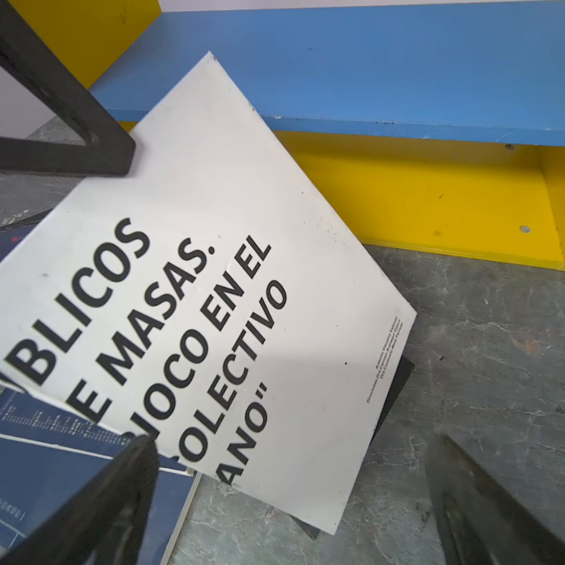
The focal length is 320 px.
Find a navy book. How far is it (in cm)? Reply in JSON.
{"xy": [29, 477], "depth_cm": 25.9}
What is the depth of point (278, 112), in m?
0.264
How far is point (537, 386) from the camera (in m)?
0.267
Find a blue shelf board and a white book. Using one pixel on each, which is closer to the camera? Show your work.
Blue shelf board: pixel (531, 73), depth ≈ 25.5 cm
White book: pixel (192, 309), depth ≈ 14.9 cm
Compare the depths: 14.9 < 25.5
Closer to the camera: white book
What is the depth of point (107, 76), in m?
0.335
